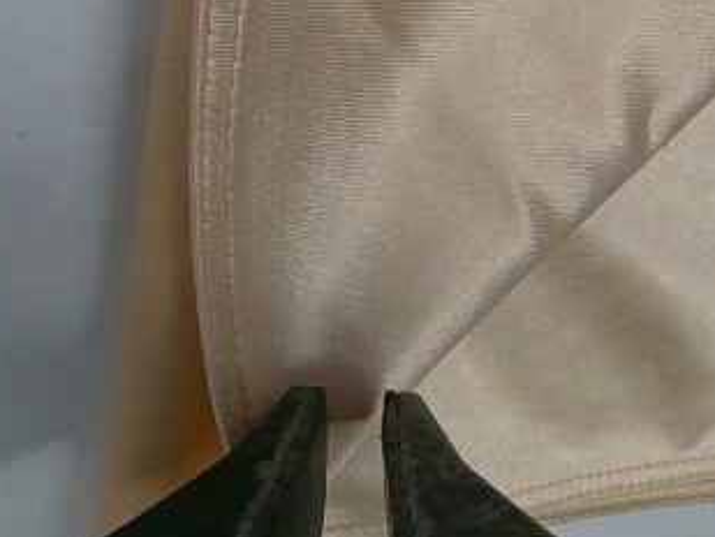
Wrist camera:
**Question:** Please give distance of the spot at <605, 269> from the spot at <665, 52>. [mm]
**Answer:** About 44 millimeters

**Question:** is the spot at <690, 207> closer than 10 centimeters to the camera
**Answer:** Nope

